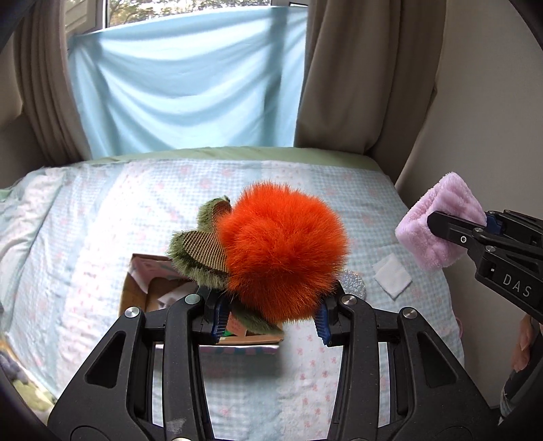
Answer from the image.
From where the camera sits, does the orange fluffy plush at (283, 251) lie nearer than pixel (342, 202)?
Yep
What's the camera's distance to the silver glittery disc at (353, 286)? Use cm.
45.3 centimeters
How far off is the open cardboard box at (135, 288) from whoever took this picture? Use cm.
35.9 centimeters
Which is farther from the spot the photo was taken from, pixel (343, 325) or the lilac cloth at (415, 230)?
The lilac cloth at (415, 230)
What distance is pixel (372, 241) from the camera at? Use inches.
22.2 inches
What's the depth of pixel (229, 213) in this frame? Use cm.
9.4 centimeters
